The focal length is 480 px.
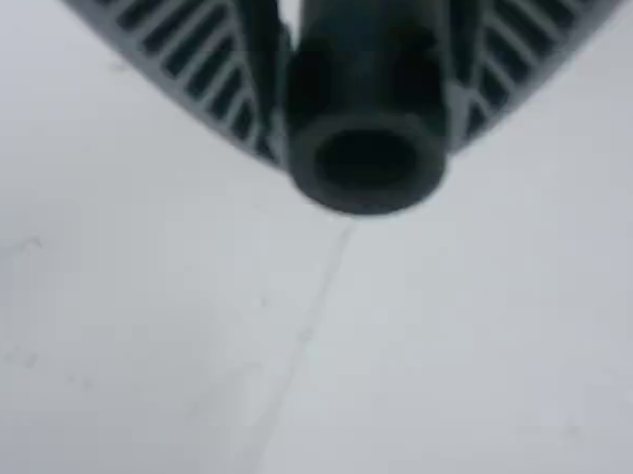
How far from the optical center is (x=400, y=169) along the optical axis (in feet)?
0.274

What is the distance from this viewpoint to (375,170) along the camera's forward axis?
0.279ft

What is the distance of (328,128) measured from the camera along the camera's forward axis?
73mm

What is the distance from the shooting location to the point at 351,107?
0.071 m

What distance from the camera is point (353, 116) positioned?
0.233 ft

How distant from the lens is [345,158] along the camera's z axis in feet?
0.280

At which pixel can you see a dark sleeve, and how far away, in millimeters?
(368, 165), 85 millimeters
